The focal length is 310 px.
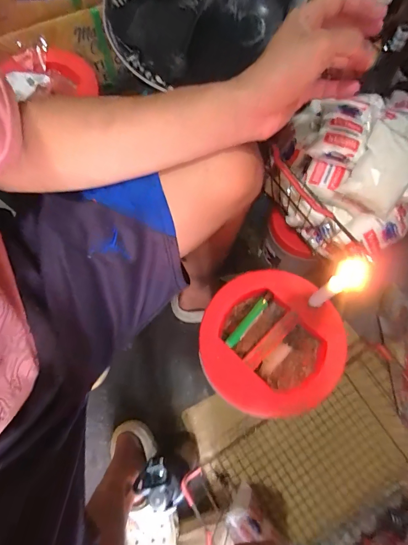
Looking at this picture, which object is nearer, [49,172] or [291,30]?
[291,30]

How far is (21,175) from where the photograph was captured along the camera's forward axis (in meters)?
0.339

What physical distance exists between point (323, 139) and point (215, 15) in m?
0.235

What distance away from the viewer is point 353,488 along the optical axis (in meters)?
0.684

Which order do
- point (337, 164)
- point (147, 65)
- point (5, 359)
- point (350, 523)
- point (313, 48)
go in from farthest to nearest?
point (350, 523), point (337, 164), point (147, 65), point (5, 359), point (313, 48)

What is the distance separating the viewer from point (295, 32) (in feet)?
0.912

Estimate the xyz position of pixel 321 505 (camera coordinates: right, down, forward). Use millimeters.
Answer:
(266, 531, 675)

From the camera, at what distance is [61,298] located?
0.402m

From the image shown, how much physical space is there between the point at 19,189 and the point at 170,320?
52.4cm

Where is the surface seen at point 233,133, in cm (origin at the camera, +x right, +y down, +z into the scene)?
(2.8, -13.2, 30.5)

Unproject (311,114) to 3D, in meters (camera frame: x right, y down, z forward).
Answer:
(0.191, -0.277, 0.564)

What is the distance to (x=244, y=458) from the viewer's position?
2.336 feet

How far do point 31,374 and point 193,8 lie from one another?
539 mm

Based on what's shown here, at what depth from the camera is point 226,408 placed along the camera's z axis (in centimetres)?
74.9

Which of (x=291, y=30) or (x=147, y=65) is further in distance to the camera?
(x=147, y=65)

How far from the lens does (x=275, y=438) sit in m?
0.731

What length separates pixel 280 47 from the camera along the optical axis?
279mm

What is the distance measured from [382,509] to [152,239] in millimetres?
770

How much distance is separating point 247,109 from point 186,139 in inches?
2.47

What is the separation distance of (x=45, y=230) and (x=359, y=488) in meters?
0.832

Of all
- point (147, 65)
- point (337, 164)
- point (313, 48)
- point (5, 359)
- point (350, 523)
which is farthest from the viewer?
point (350, 523)

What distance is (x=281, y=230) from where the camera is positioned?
64.8cm

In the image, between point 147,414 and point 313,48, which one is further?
point 147,414
